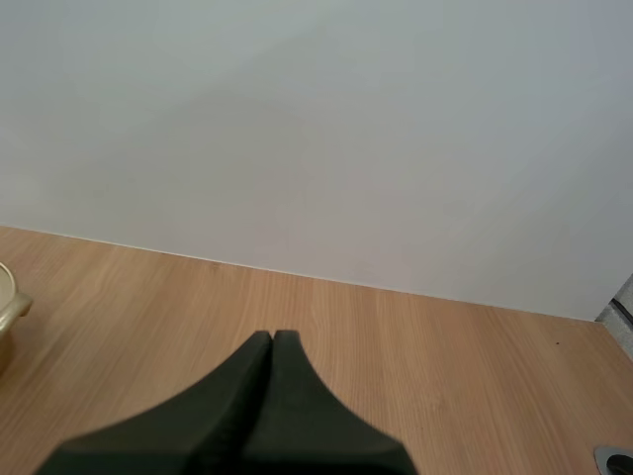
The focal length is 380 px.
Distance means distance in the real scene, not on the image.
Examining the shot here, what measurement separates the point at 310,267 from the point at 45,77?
1.163ft

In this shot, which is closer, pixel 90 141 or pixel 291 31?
pixel 291 31

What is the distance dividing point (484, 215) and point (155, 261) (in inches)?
16.20

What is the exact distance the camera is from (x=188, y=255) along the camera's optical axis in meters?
0.507

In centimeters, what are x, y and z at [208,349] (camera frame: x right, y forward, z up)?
(-11.4, 39.5, -11.2)

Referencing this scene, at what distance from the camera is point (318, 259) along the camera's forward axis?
50.1 centimetres

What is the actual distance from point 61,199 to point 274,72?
12.21 inches

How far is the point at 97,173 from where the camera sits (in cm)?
44.4

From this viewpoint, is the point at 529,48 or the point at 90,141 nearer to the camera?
the point at 529,48

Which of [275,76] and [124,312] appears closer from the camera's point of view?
[275,76]

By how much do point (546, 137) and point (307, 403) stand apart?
16.98 inches

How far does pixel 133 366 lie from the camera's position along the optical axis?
1.195ft

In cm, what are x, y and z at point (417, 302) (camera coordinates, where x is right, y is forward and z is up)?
(13.3, 51.4, -8.2)

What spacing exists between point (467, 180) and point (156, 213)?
371 mm

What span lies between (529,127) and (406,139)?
0.126 m

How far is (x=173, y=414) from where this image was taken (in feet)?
0.205

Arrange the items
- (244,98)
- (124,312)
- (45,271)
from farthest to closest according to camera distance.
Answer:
(45,271) → (124,312) → (244,98)

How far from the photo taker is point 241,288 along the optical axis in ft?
1.570

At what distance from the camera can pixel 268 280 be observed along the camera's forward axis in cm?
50.0

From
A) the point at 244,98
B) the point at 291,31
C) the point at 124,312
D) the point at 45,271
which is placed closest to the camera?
the point at 291,31

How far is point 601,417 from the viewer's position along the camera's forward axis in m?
0.410

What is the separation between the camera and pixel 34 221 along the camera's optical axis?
488mm

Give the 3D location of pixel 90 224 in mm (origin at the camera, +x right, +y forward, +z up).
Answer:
(-292, 486, 22)
